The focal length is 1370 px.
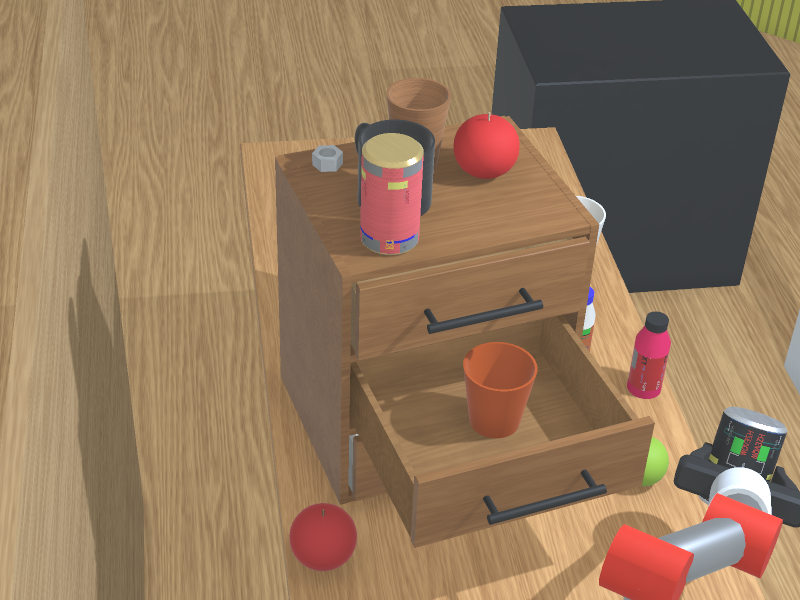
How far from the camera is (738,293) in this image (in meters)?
3.505

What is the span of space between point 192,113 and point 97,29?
0.626 metres

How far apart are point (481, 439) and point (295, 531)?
24.3 cm

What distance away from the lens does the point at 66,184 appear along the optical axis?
66.73 inches

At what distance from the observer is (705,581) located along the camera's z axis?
1.631 m

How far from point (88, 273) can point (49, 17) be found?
35.9 cm

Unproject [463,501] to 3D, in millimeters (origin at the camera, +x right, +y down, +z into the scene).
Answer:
(68, 216, 1470)

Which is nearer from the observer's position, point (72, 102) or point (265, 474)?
point (72, 102)

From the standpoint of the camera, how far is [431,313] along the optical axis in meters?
1.533

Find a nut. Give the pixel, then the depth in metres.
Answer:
(327,158), 1.632 metres

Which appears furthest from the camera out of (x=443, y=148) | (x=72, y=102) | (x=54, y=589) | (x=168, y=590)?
(x=168, y=590)

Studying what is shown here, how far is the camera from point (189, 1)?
4.656 metres

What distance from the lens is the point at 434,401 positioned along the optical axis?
166.9cm

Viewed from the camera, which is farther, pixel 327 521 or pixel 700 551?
pixel 327 521

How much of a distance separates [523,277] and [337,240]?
21.7 centimetres

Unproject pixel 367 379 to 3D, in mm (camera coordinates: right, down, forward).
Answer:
(-40, 97, 1668)

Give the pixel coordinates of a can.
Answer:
(391, 193)

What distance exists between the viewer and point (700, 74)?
311.5 centimetres

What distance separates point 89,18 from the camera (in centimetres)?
453.6
